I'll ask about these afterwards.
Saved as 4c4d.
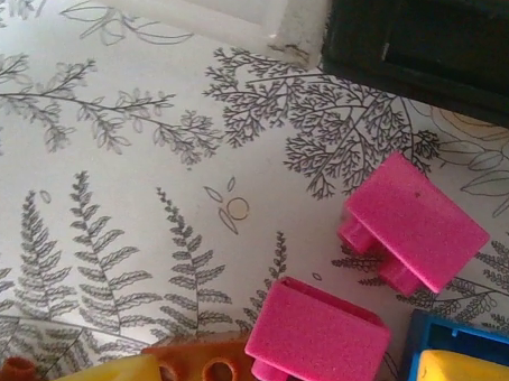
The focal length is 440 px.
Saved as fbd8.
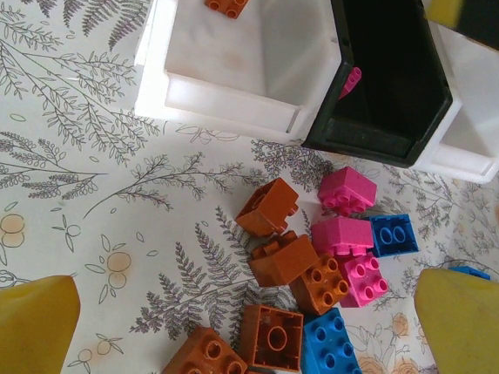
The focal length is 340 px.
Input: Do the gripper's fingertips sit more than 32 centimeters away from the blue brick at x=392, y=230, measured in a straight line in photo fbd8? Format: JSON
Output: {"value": false}
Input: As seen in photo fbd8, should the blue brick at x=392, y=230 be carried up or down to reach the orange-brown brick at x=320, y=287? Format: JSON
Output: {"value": "down"}
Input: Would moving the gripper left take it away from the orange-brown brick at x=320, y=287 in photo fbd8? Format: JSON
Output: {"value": true}
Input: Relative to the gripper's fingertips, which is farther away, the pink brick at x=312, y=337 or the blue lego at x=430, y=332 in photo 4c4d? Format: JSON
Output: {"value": "blue lego"}
